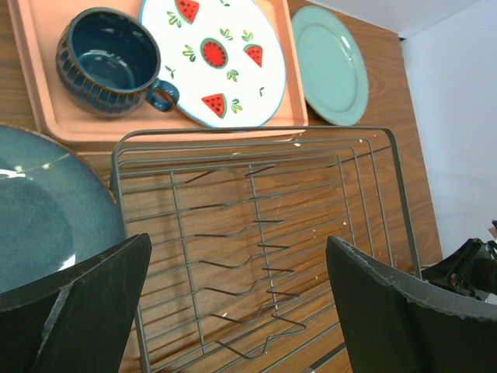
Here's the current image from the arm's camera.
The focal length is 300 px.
In the left-right direction, the pink tray seen at (40,21) is displaced from the claw by 189 mm to the left.
Along the tool axis, the pink tray seen at (40,21) sits beyond the tool tip by 223 mm.
The along-axis distance from the fingertips to the dish rack seen at (238,217) works out to 161 mm.
